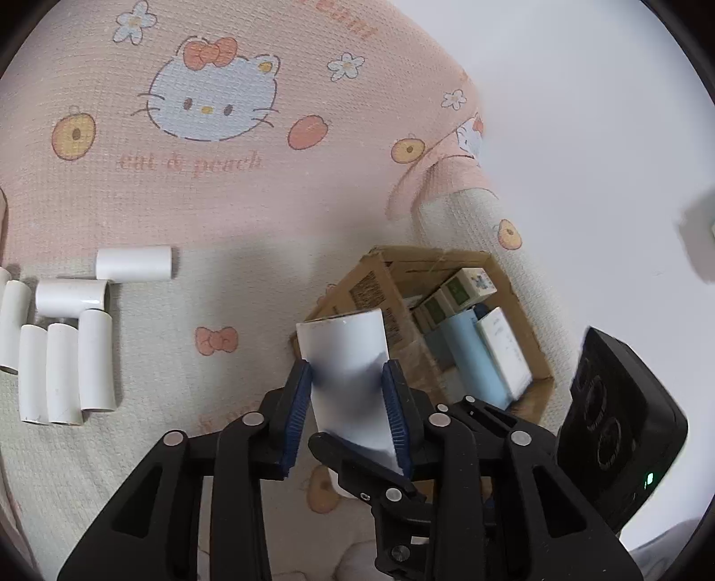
How far is it from the spot at pixel (331, 118) over to the spot at pixel (408, 531) (centimeters)? Leave out the unit.
46.0
Can you tell how far the spot at pixel (309, 254) is from the camera (centimeters)? Leave out the unit.
42.8
What's the distance to the spot at pixel (331, 118) from the camera position (centimeters)? Leave out the unit.
35.5
